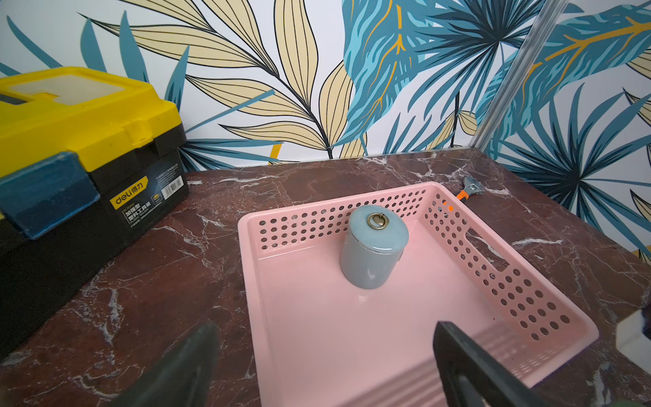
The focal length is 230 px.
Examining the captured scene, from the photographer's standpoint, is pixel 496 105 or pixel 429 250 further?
pixel 496 105

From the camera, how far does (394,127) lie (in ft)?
2.09

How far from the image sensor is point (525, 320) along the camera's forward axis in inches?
11.60

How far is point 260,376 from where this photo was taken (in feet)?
0.58

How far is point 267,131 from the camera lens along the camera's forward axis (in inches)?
20.33

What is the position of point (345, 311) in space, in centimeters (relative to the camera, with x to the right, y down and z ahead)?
(2.7, 13.5, 30.1)

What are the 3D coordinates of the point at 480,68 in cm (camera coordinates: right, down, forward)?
(42.8, -34.6, 62.6)

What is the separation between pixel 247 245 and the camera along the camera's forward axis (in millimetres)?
261

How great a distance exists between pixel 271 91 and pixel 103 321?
425 mm

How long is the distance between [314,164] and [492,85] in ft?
1.93

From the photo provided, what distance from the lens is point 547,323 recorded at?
0.900 ft

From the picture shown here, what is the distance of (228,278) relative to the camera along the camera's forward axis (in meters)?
0.32

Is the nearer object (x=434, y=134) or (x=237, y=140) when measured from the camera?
(x=237, y=140)

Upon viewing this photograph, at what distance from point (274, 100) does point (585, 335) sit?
21.96 inches

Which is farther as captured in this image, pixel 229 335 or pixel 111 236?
pixel 111 236

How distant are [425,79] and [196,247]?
62.7cm

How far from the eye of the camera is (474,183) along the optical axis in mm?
556

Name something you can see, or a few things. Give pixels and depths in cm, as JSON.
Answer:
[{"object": "grey-blue tea canister", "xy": [369, 253], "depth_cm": 28.0}, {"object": "pink basket", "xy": [246, 246], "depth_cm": 26.0}]
